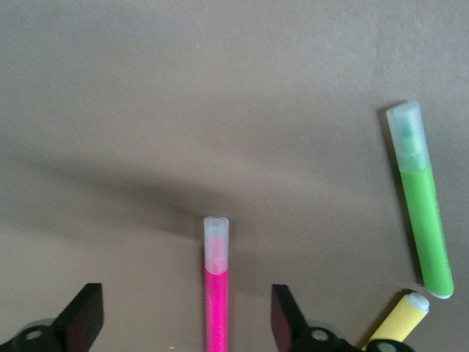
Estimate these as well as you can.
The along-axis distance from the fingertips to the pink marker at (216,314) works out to 6cm.
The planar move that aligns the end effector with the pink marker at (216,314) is 2cm right and 3cm down.
